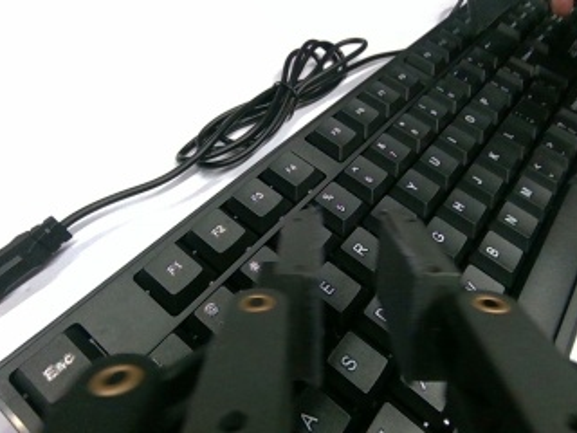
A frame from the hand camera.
The depth of the spot at pixel [343, 138] is 16.2 centimeters.
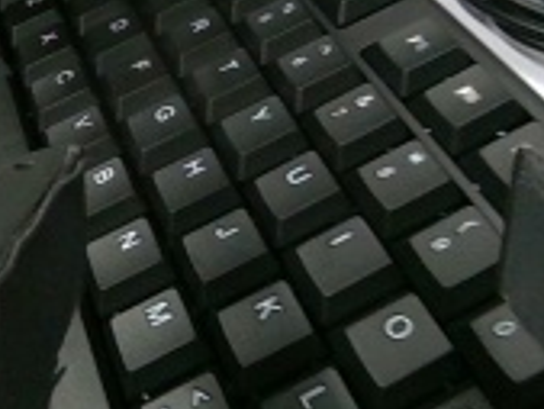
The depth of the black matt plastic keyboard at [252, 188] is 15.0 centimeters.
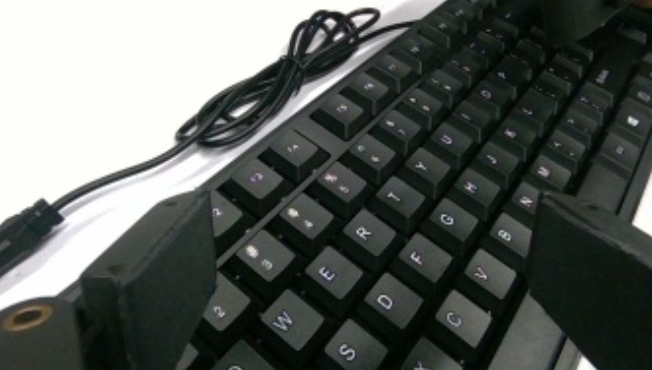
The depth of the letter keys at [381, 246] is 13.7 centimeters.
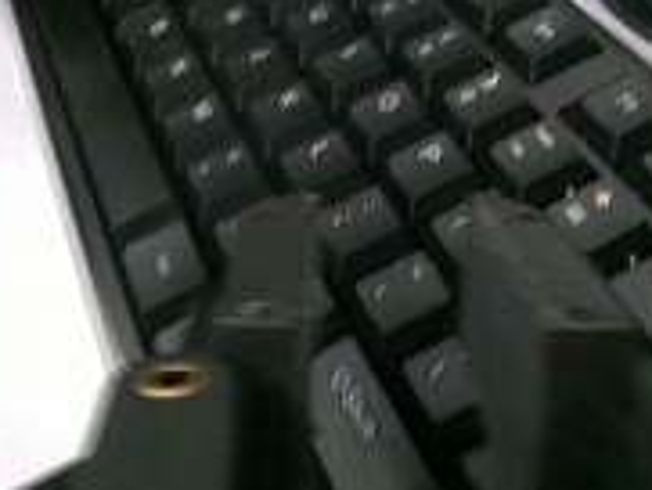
The depth of the keys at [326, 37] is 19.1 centimeters.
